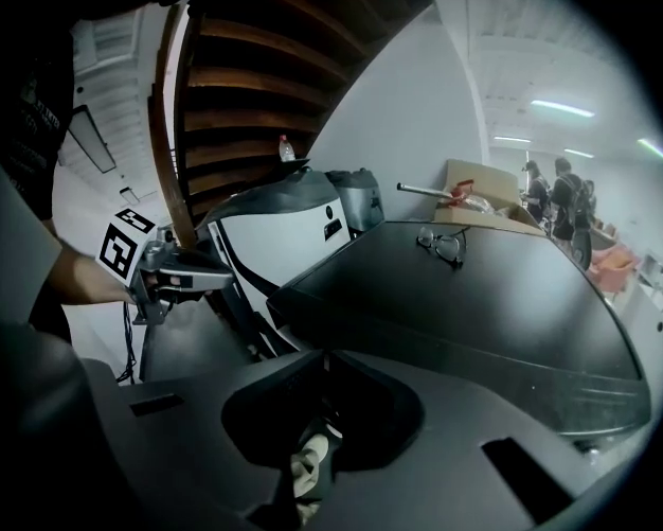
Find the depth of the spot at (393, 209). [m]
Approx. 1.406 m
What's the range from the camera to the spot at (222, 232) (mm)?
Approx. 500 mm
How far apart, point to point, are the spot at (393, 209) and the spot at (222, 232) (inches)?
Approx. 54.6 in
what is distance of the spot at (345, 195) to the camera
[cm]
Approx. 99.0 cm
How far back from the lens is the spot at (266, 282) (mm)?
Approx. 539 mm
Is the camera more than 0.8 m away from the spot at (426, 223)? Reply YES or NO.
NO
